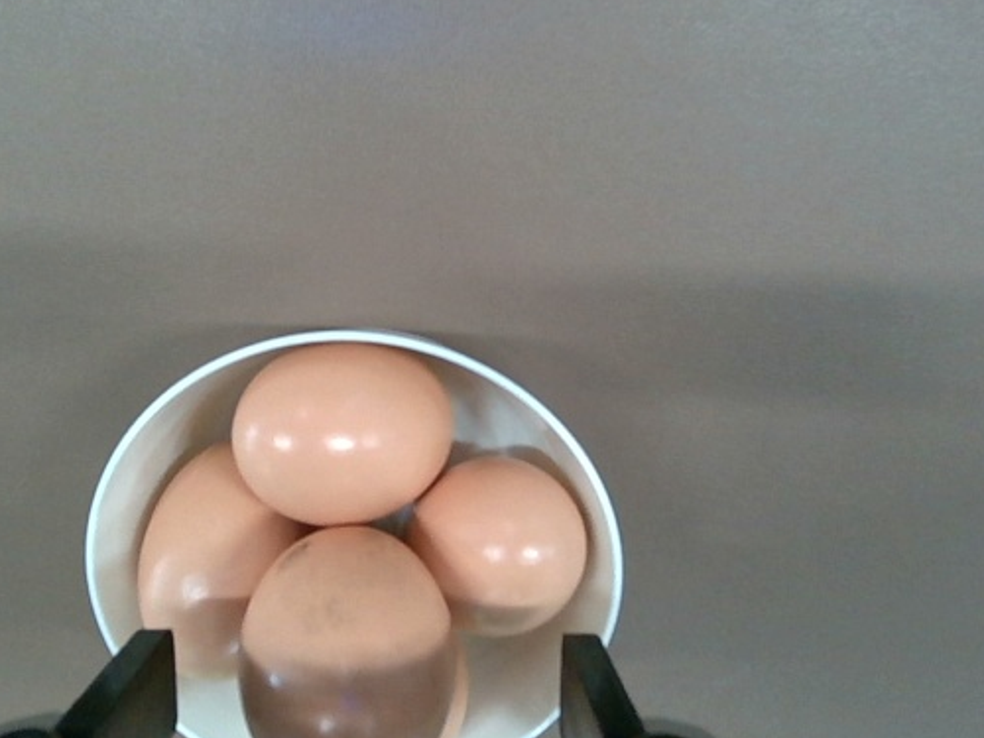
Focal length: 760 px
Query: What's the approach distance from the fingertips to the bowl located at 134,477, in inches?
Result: I'd say 0.6 inches.
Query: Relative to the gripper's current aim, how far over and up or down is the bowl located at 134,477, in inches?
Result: Roughly 2.2 inches left and 1.4 inches up.
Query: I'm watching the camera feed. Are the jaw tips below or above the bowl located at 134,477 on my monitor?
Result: In the picture, the jaw tips are below the bowl located at 134,477.
